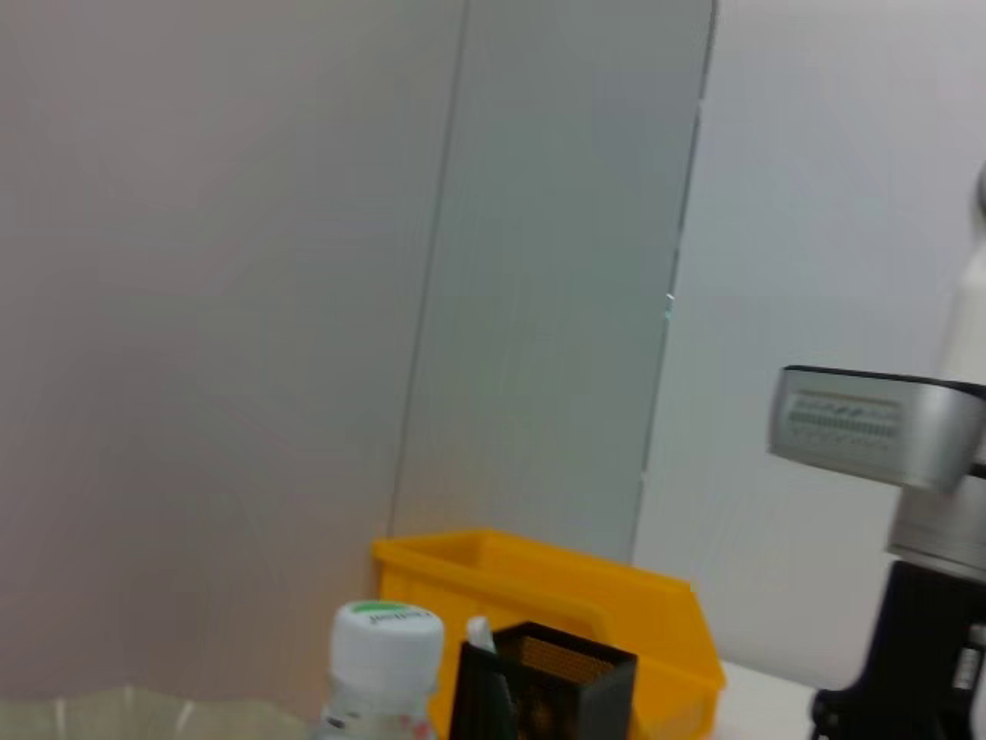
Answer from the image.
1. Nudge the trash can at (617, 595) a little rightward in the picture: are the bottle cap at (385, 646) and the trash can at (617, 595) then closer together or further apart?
Further apart.
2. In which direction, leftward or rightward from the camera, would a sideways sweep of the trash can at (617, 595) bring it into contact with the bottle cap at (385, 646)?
Leftward.
